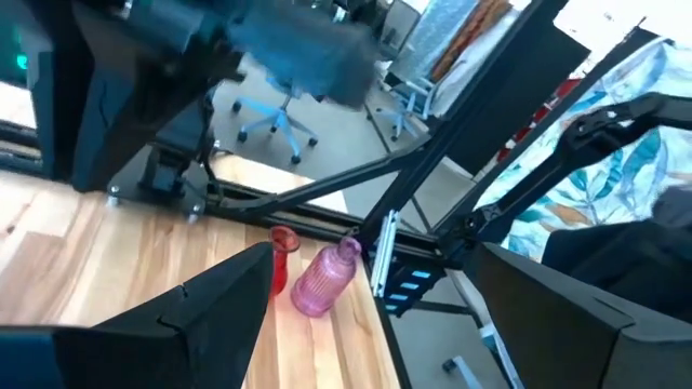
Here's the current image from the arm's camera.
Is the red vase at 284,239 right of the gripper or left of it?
left

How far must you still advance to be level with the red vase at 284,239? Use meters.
0.32

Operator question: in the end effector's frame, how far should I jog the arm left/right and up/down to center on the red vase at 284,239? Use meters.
0.09 to the left; 0.15 down

